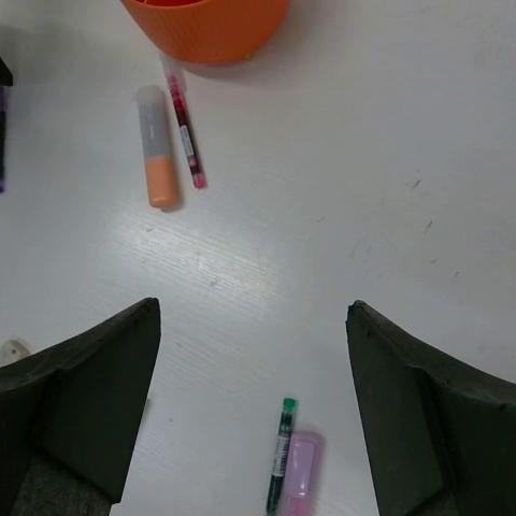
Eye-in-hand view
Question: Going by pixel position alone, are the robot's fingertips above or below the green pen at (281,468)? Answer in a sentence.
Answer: In the shot, the robot's fingertips are above the green pen at (281,468).

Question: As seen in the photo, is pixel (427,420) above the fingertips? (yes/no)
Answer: No.

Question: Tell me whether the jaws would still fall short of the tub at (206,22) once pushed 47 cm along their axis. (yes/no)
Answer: No.

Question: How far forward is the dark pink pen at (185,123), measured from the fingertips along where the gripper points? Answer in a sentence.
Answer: Only counting the approach direction, the dark pink pen at (185,123) is forward of the fingertip plane by 25.7 cm.

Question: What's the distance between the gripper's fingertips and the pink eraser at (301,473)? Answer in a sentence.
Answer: From the fingertips, the distance to the pink eraser at (301,473) comes to 23.3 cm.

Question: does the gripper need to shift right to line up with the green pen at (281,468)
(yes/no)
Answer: Yes.

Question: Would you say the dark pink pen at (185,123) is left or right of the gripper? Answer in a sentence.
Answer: Measured against the claw, the dark pink pen at (185,123) lies left.

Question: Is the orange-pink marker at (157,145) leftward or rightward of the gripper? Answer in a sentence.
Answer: To reach the orange-pink marker at (157,145), the hand has to go left.

